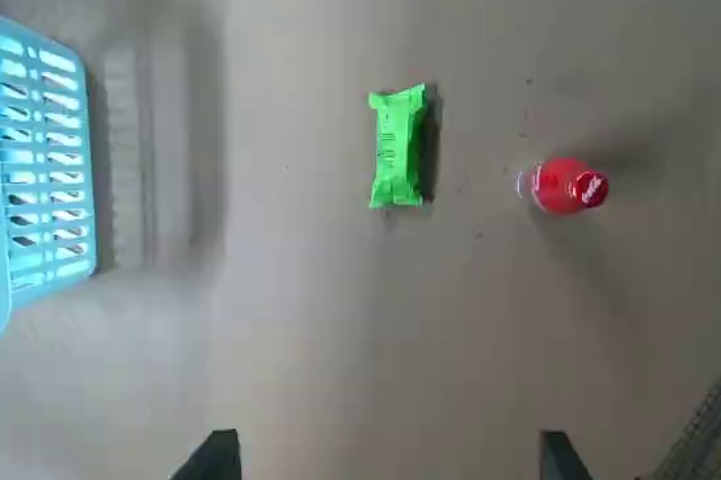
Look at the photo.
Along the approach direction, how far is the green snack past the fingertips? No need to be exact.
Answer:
15 in
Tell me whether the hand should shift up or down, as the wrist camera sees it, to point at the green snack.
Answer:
up
